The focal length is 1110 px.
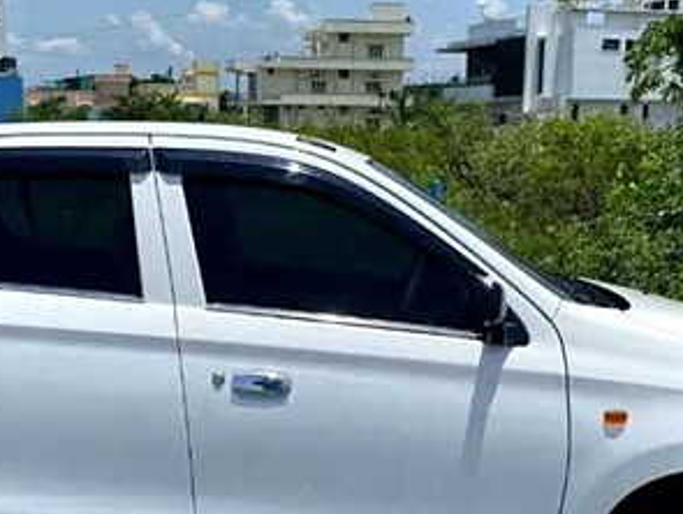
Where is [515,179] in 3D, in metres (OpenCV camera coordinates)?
(2.25, -0.99, 14.62)

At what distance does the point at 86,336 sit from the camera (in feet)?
12.1

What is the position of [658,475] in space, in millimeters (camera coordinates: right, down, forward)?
(1072, 739, 3720)

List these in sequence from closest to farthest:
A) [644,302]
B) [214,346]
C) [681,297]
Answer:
[214,346], [644,302], [681,297]

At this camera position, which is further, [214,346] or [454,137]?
[454,137]

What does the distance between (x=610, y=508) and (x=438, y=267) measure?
3.32ft

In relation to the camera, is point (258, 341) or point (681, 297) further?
point (681, 297)

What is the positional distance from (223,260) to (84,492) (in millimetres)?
924

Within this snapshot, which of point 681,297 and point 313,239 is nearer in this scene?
point 313,239

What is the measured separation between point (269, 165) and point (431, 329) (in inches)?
31.4

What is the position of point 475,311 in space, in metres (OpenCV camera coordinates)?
(0.45, 0.19, 3.76)

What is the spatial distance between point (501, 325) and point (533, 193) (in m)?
10.5

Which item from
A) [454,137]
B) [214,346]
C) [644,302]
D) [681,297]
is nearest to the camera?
[214,346]

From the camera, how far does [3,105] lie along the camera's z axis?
146 feet

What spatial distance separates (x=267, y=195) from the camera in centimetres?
388

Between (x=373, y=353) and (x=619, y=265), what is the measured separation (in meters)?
6.17

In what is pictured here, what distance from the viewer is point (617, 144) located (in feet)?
46.4

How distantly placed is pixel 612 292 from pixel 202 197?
5.88 feet

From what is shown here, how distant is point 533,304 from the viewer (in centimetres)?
381

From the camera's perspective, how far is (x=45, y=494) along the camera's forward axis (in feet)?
12.2

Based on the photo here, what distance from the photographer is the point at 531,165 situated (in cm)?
1444

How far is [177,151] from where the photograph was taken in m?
3.89

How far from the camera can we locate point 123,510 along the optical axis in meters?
3.72
